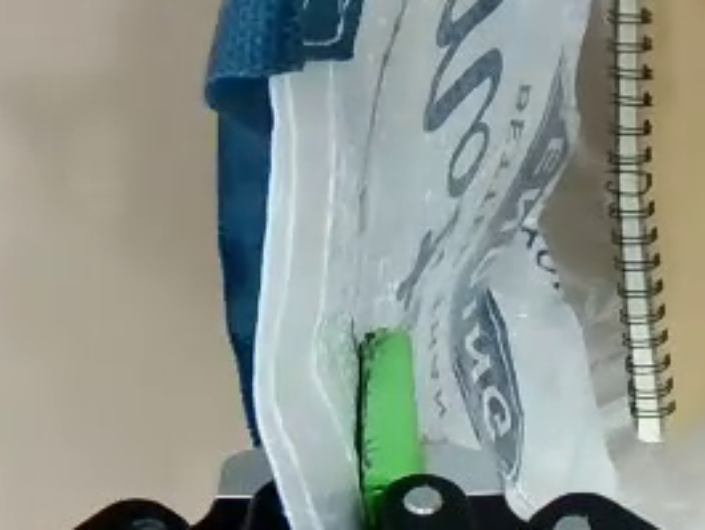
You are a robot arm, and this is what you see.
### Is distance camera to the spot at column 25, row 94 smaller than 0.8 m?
Yes.

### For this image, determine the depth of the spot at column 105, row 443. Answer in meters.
0.360 m.

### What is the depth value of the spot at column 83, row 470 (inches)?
14.2 in.

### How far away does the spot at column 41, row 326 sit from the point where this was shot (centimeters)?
35.1 cm.

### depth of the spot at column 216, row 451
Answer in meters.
0.363 m.

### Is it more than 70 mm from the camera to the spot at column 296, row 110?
Yes.

